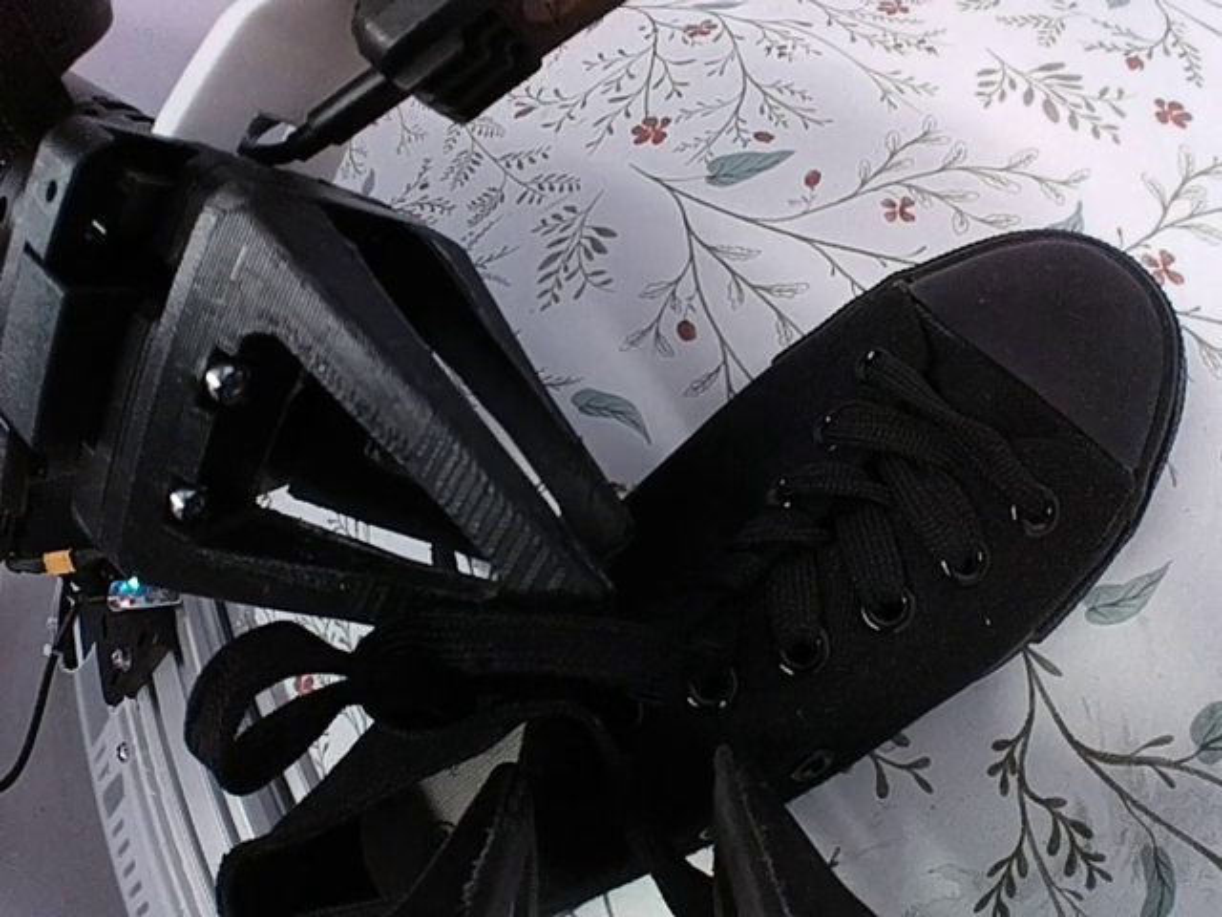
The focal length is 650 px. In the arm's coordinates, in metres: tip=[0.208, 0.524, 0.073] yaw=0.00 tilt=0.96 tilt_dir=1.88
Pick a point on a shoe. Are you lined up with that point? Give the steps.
Shoe: at (909, 497)
Spot straight below the gripper: (651, 784)
Gap right in the picture ~ 0.050 m
Gap up in the picture ~ 0.045 m
Picture right, in the arm's axes = (cos(yaw), sin(yaw)) = (cos(0.00), sin(0.00)) = (1.000, 0.000)
Picture up, in the arm's axes = (-sin(yaw), cos(yaw)) = (0.000, 1.000)
Move = gap right * picture right + gap up * picture up = 0.050 * (1.000, 0.000) + 0.045 * (0.000, 1.000) = (0.050, 0.045) m
New position = tip + move = (0.208, 0.524) + (0.050, 0.045) = (0.258, 0.569) m
Length of the move = sqrt(0.050**2 + 0.045**2) = 0.067 m
Lined up (within 0.02 m)? 0.067 >= 0.02, so no
